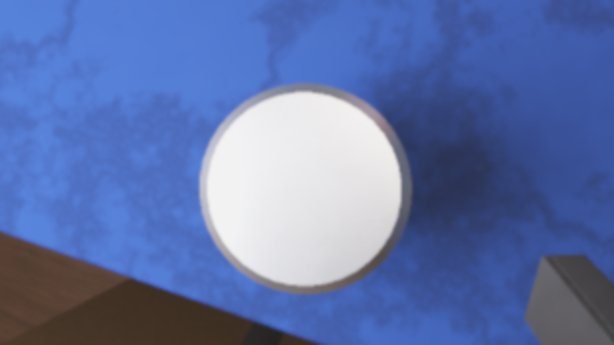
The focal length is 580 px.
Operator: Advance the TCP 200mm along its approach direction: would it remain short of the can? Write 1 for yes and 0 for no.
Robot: 0
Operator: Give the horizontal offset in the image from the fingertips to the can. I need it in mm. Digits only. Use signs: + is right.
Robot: 23
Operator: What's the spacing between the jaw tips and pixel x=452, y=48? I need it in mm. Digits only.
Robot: 237
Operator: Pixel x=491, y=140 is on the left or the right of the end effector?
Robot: right
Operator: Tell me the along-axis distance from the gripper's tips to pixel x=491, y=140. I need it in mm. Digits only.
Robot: 186
